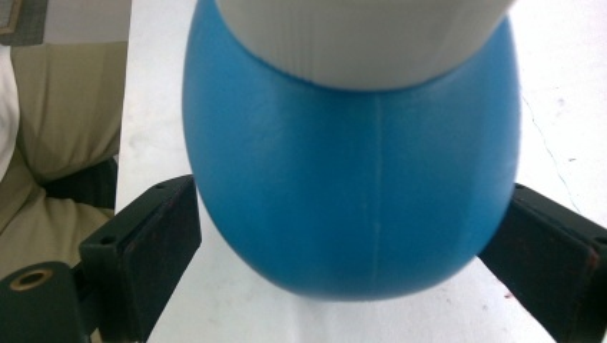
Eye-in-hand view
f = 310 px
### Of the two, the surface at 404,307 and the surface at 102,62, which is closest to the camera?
the surface at 404,307

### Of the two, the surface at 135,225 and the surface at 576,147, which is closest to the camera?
the surface at 135,225

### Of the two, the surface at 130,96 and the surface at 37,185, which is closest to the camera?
the surface at 130,96

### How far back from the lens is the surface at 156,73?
25 cm

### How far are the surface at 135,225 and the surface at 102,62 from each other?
43 cm

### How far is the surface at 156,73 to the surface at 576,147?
31 cm

